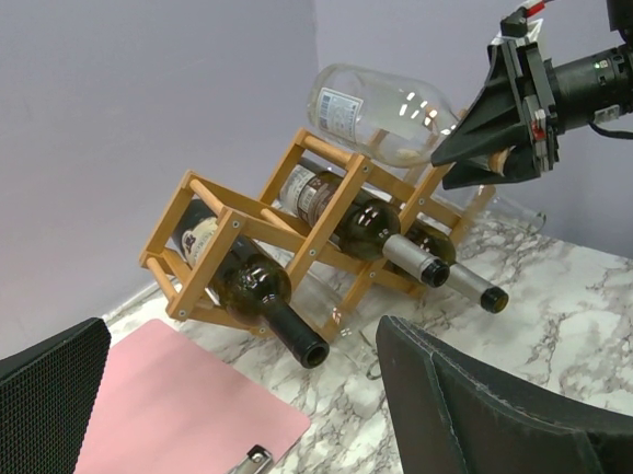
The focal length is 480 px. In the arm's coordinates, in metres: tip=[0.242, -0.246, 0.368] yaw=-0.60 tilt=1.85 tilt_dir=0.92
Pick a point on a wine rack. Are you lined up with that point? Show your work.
Wine rack: at (251, 219)
Going straight down, the gripper lands: below the image
Gap right in the image ≈ -0.023 m
Gap up in the image ≈ 0.301 m
Image right, in the arm's axes = (cos(yaw), sin(yaw)) = (cos(-0.60), sin(-0.60)) = (0.825, -0.565)
Image up, in the arm's axes = (-sin(yaw), cos(yaw)) = (0.565, 0.825)
Move = gap right · image right + gap up · image up = -0.023 · (0.825, -0.565) + 0.301 · (0.565, 0.825) = (0.151, 0.261) m
Goal = tip + move = (0.242, -0.246) + (0.151, 0.261) = (0.393, 0.015) m
Distance to move = √(0.151² + 0.261²) = 0.302 m
Lined up (within 0.02 m)? 0.302 ≥ 0.02, so no
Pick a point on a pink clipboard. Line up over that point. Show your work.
Pink clipboard: at (183, 415)
Going straight down, the gripper lands: below the image
Gap right in the image ≈ -0.144 m
Gap up in the image ≈ 0.257 m
Image right, in the arm's axes = (cos(yaw), sin(yaw)) = (cos(-0.60), sin(-0.60)) = (0.825, -0.565)
Image up, in the arm's axes = (-sin(yaw), cos(yaw)) = (0.565, 0.825)
Move = gap right · image right + gap up · image up = -0.144 · (0.825, -0.565) + 0.257 · (0.565, 0.825) = (0.026, 0.293) m
Goal = tip + move = (0.242, -0.246) + (0.026, 0.293) = (0.268, 0.047) m
Distance to move = √(0.026² + 0.293²) = 0.294 m
Lined up before the move (within 0.02 m)? 0.294 ≥ 0.02, so no
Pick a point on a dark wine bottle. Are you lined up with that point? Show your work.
Dark wine bottle: at (493, 301)
Going straight down, the gripper lands: below the image
Gap right in the image ≈ 0.218 m
Gap up in the image ≈ 0.289 m
Image right, in the arm's axes = (cos(yaw), sin(yaw)) = (cos(-0.60), sin(-0.60)) = (0.825, -0.565)
Image up, in the arm's axes = (-sin(yaw), cos(yaw)) = (0.565, 0.825)
Move = gap right · image right + gap up · image up = 0.218 · (0.825, -0.565) + 0.289 · (0.565, 0.825) = (0.343, 0.115) m
Goal = tip + move = (0.242, -0.246) + (0.343, 0.115) = (0.585, -0.131) m
Distance to move = √(0.343² + 0.115²) = 0.362 m
Lined up (within 0.02 m)? 0.362 ≥ 0.02, so no
